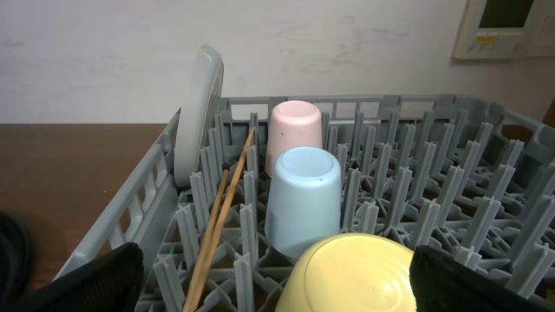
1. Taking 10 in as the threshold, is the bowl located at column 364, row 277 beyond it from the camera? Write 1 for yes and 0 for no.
0
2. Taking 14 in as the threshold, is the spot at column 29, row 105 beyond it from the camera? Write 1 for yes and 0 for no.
1
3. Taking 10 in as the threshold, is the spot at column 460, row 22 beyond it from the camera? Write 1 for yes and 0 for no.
1
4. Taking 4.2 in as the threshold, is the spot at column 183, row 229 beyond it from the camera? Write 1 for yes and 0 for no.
1
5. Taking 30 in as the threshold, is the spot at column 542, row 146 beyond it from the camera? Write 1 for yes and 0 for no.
0
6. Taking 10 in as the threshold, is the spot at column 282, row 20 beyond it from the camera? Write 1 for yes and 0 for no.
1
